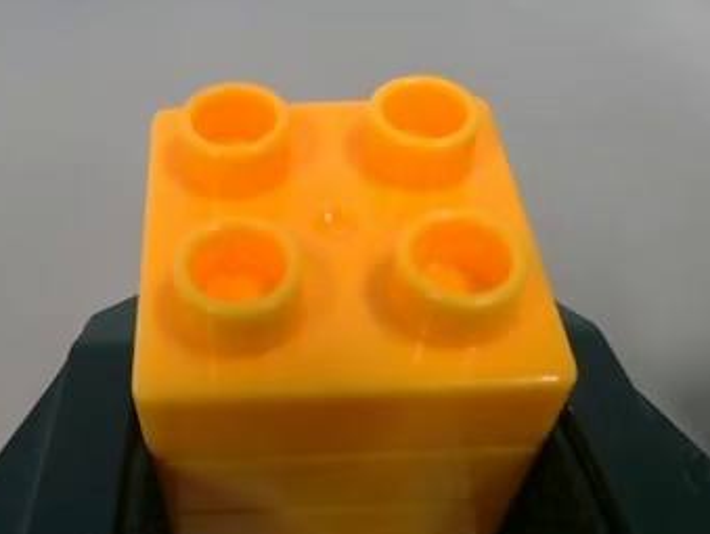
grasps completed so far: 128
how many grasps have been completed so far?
128 grasps have been completed so far.
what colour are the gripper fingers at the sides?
they're a dark, blackish grey.
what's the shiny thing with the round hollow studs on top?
it's a toy building block, like a chunky duplo-style brick.
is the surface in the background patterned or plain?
it looks plain, with no pattern on it.
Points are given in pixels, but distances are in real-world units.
Give an estimate of the distance between point 68,394 and point 269,158. Roughly is fine.
Roughly 3 centimeters.
